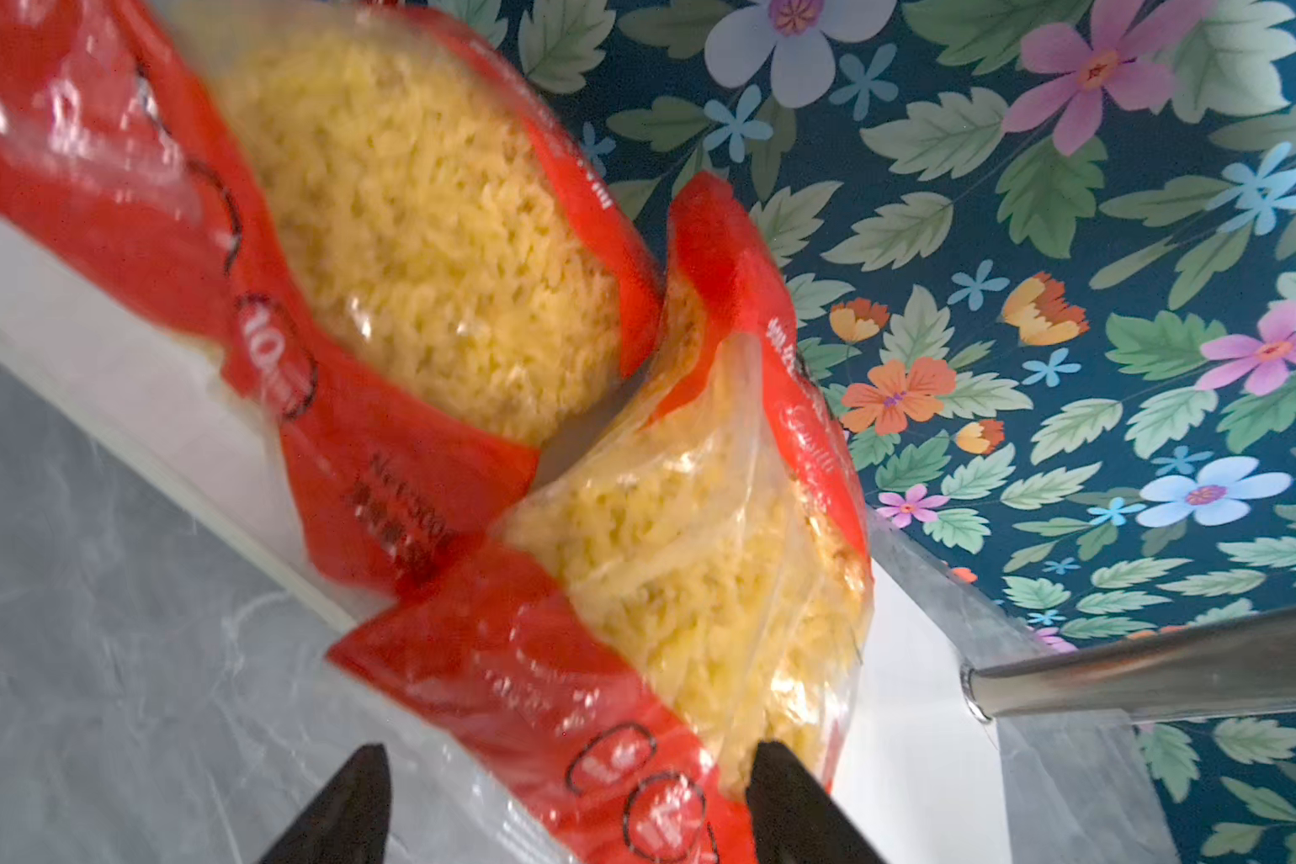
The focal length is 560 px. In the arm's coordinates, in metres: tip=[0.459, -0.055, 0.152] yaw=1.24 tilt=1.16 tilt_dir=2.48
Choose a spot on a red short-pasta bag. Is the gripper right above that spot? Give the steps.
Red short-pasta bag: pixel (634, 634)
Spot straight below the gripper: (321, 818)
Error right in the picture: about 0.033 m
Error up in the picture: about 0.034 m
Picture right, in the arm's axes = (cos(yaw), sin(yaw)) = (cos(1.24), sin(1.24)) = (0.325, 0.946)
Picture up, in the arm's axes = (-sin(yaw), cos(yaw)) = (-0.946, 0.325)
Move = error right * picture right + error up * picture up = 0.033 * (0.325, 0.946) + 0.034 * (-0.946, 0.325) = (-0.021, 0.042) m
Target = tip + move = (0.459, -0.055) + (-0.021, 0.042) = (0.438, -0.013) m
Length of the move = sqrt((-0.021)^2 + 0.042^2) = 0.047 m
Lined up (within 0.02 m)? 0.047 >= 0.02, so no
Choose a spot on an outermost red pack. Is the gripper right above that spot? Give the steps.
Outermost red pack: pixel (488, 655)
Spot straight below the gripper: (321, 818)
Error right in the picture: about -0.005 m, after correcting for the viewing angle (in raw pixels, the point is right of the landing spot)
Error up in the picture: about 0.024 m
Picture right, in the arm's axes = (cos(yaw), sin(yaw)) = (cos(1.24), sin(1.24)) = (0.325, 0.946)
Picture up, in the arm's axes = (-sin(yaw), cos(yaw)) = (-0.946, 0.325)
Move = error right * picture right + error up * picture up = -0.005 * (0.325, 0.946) + 0.024 * (-0.946, 0.325) = (-0.024, 0.003) m
Target = tip + move = (0.459, -0.055) + (-0.024, 0.003) = (0.435, -0.052) m
Length of the move = sqrt((-0.024)^2 + 0.003^2) = 0.024 m
Lined up (within 0.02 m)? 0.024 >= 0.02, so no
